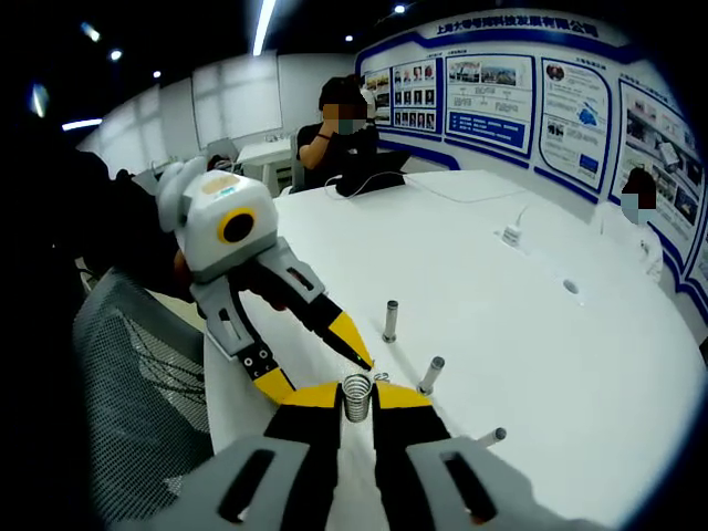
**Which is at less depth: the point at (x=215, y=138) or the spring at (x=356, y=394)? Use a full sentence.**
In the comparison between the point at (x=215, y=138) and the spring at (x=356, y=394), the closer to the camera is the spring at (x=356, y=394).

**How far is the point at (x=293, y=266) from the spring at (x=356, y=394)? Answer in inches. Use a full sentence.**
Taking depth into account, the point at (x=293, y=266) and the spring at (x=356, y=394) are 4.4 inches apart.

**Quick one: depth of the point at (x=438, y=398)? Answer in inches. Use a full sentence.**
From where the picture was taken, the point at (x=438, y=398) is about 7.9 inches away.

